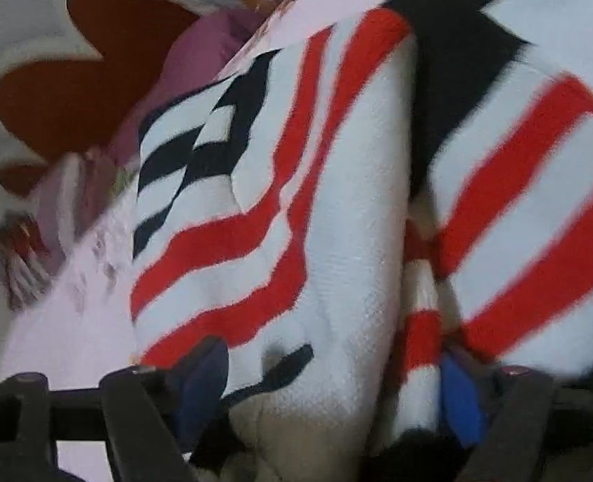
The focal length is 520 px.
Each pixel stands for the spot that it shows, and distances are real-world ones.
How long would a straight line from the spot at (68, 17) to the spot at (27, 248) be?
Answer:
0.80 m
What's the depth of the spot at (120, 62) in this frame?
Answer:
1.67 m
How far back from the lens is the spot at (27, 248)?
Answer:
1.70 m
camera to the spot at (172, 3) distance pls
Answer:
1.50 m
What's the z-distance of the spot at (18, 146) from the camera?
Answer:
1.97 m
From the camera, how far is the spot at (68, 17)?
Answer:
1.52 m
How far do you reckon the spot at (120, 62) is from the spot at (29, 275)?
Answer:
0.81 m
